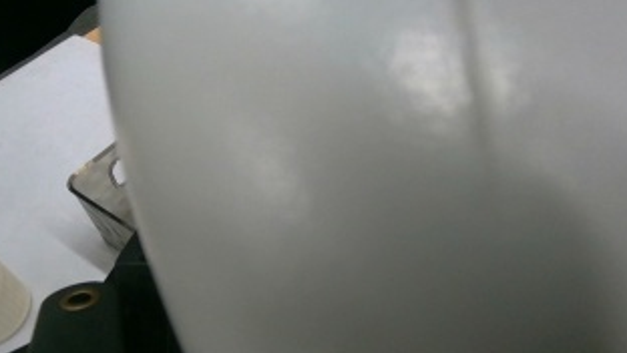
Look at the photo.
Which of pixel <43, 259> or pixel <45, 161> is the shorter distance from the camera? Pixel <43, 259>
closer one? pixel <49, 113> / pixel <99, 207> Pixel <99, 207>
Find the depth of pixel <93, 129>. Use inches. ~17.2 inches
